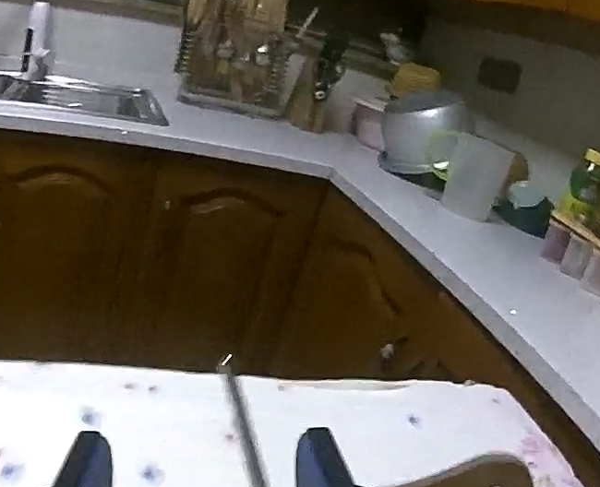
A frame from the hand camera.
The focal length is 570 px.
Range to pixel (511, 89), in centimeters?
approx. 149 cm

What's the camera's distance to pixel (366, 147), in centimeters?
approx. 160 cm

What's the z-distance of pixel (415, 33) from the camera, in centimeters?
approx. 190 cm

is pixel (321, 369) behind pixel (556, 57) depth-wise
nope

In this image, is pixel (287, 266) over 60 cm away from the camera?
yep

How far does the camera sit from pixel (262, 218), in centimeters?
approx. 122 cm

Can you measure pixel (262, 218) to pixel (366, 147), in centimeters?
approx. 51 cm

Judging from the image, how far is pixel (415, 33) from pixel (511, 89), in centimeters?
approx. 53 cm

